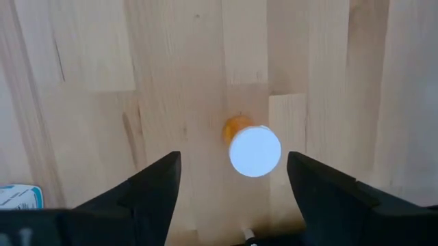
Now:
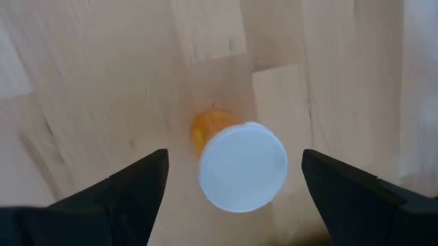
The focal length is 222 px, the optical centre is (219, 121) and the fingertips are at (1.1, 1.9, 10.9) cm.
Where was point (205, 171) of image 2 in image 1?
[232, 154]
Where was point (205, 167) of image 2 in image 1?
[232, 151]
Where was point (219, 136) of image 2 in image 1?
[241, 132]
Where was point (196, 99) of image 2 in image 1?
[229, 108]
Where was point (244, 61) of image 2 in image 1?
[265, 87]
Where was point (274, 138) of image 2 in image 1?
[276, 139]
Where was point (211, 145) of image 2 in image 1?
[236, 138]
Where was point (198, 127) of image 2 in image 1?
[228, 125]
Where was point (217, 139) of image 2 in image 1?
[240, 134]
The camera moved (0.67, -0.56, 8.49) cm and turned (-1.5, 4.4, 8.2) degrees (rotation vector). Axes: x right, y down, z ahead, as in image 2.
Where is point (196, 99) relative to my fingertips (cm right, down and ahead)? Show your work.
Match in image 1: (229, 108)
Lens distortion: small
Corrected for the turn = (229, 108) rotated by (1.5, -4.4, -8.2) degrees = (210, 102)
Shift in x = 210 - 196 = 14 px
Pixels from centre = 210 - 219 = -9 px
Depth = (focal length * move right - pixels from centre * move ahead) / shift = (222 * 0.67 - (-9) * 8.49) / 14 = (148.74 - (-76.41)) / 14 = 225.15 / 14 = 16.1 cm
Right of the camera = (x - centre x) * depth / focal length = (196 - 219) * 16.1 / 222 = -1.7 cm
Down from the camera = (y - centre y) * depth / focal length = (99 - 121) * 16.1 / 222 = -1.6 cm
Offset = (right, down, depth) - fingertips = (-1.7, -1.6, 16.1) - (1.1, 1.9, 10.9) = (-2.8, -3.5, 5.2) cm
Would closing now pinch that exact spot? no
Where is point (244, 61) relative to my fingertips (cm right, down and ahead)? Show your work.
Match in image 1: (265, 87)
Lens distortion: small
Corrected for the turn = (265, 87) rotated by (1.5, -4.4, -8.2) degrees = (242, 77)
Shift in y = 77 - 61 = 16 px
Pixels from centre = 77 - 121 = -44 px
Depth = (focal length * move down - pixels from centre * move ahead) / shift = (222 * (-0.56) - (-44) * 8.49) / 16 = (-124.32 - (-373.56)) / 16 = 249.24 / 16 = 15.6 cm
Right of the camera = (x - centre x) * depth / focal length = (244 - 219) * 15.6 / 222 = 1.8 cm
Down from the camera = (y - centre y) * depth / focal length = (61 - 121) * 15.6 / 222 = -4.2 cm
Offset = (right, down, depth) - fingertips = (1.8, -4.2, 15.6) - (1.1, 1.9, 10.9) = (0.7, -6.1, 4.7) cm
Would closing now pinch that exact spot? no
